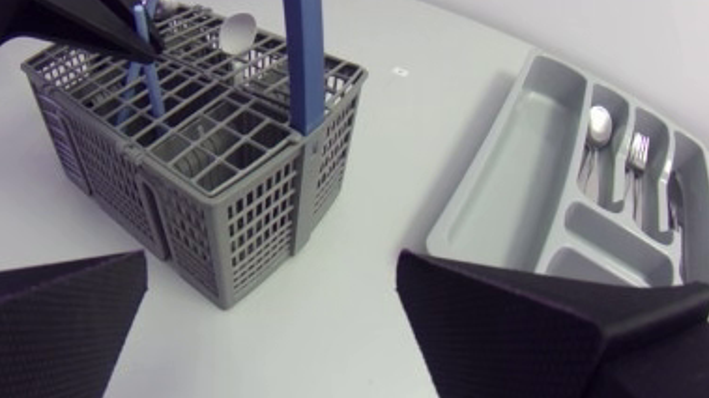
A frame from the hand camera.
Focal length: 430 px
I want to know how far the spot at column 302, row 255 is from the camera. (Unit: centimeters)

That's 31.2 cm.

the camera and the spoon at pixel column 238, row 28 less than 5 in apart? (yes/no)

no

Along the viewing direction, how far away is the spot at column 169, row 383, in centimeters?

Depth: 22.9 cm.

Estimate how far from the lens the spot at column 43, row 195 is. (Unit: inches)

That's 11.8 in.

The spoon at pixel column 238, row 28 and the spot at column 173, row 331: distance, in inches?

About 8.2 in.

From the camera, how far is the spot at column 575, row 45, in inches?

I'd estimate 24.2 in.

